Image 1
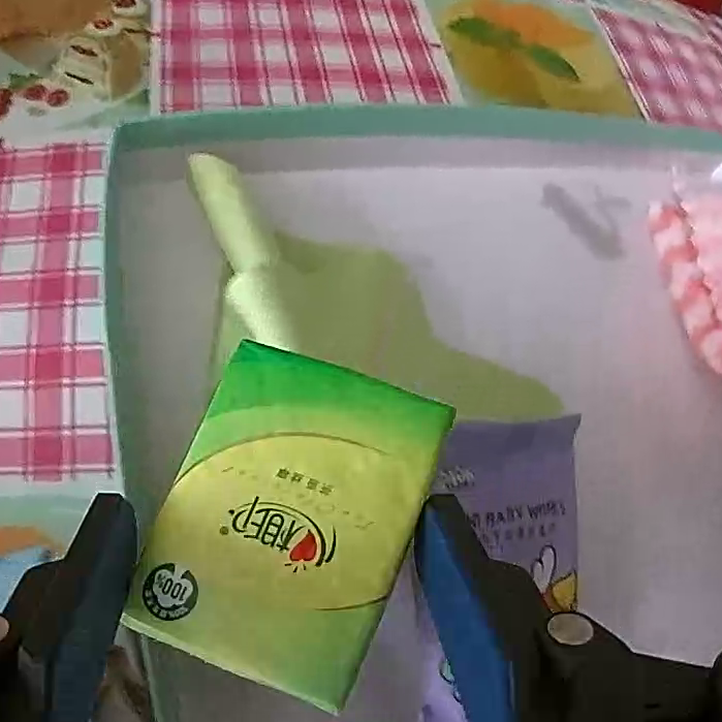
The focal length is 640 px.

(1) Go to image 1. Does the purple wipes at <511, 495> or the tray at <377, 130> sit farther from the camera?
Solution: the tray
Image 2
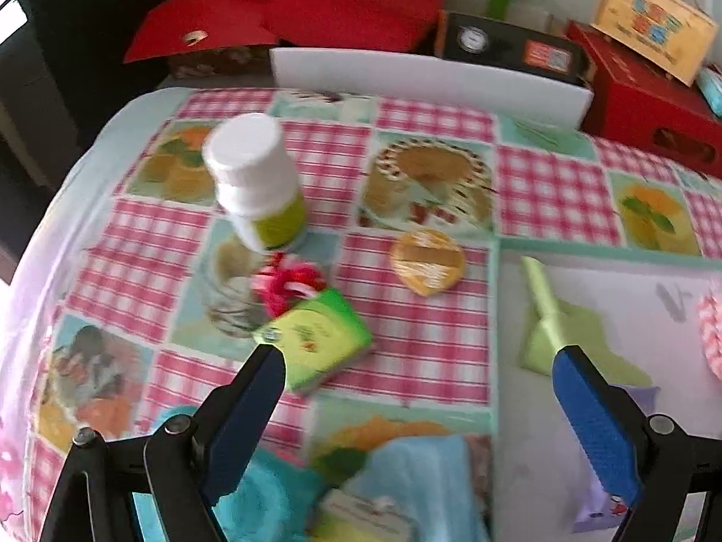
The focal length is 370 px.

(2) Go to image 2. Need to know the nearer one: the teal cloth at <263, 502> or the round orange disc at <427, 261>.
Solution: the teal cloth
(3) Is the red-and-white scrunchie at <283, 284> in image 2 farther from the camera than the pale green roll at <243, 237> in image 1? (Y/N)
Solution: Y
